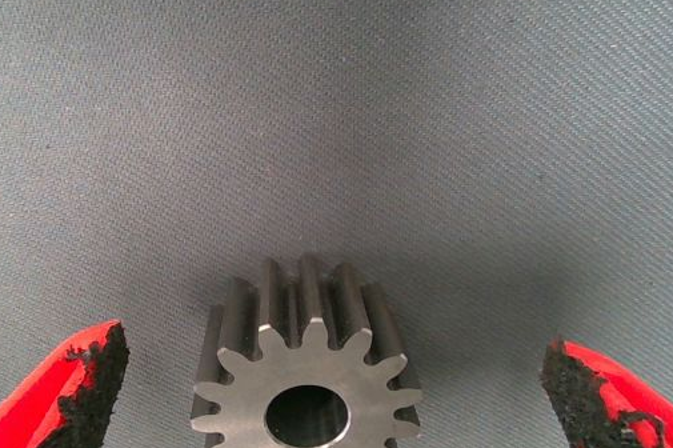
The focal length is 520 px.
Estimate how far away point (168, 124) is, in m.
0.10
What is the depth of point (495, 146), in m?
0.10
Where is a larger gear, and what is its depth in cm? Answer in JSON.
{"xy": [331, 416], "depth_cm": 9.7}
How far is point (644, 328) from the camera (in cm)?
12.0
